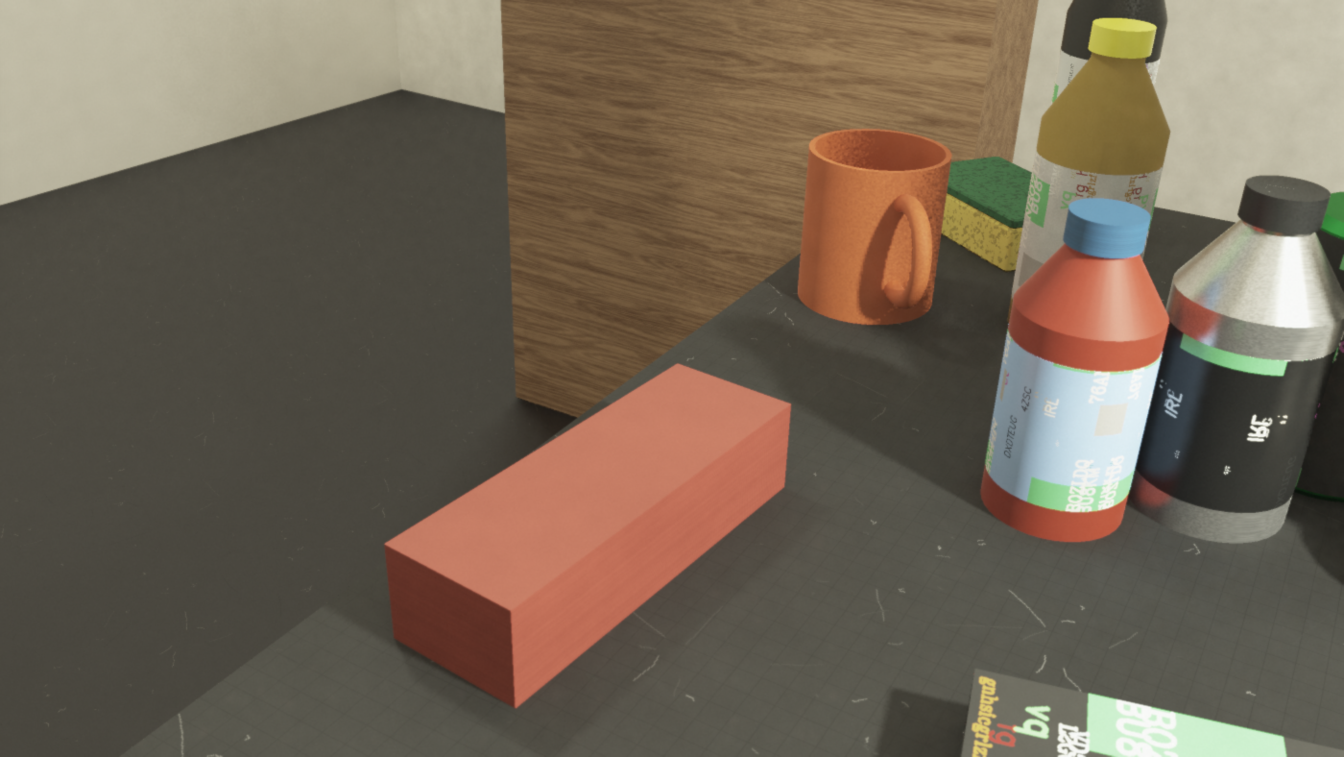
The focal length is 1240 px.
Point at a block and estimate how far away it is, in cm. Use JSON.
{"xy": [584, 529], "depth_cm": 43.7}
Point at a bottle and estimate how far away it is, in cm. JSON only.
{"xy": [1242, 370], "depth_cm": 47.7}
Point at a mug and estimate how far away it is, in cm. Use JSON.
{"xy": [872, 225], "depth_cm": 66.1}
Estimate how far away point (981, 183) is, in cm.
79.8
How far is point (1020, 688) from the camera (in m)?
0.394
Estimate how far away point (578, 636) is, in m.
0.436
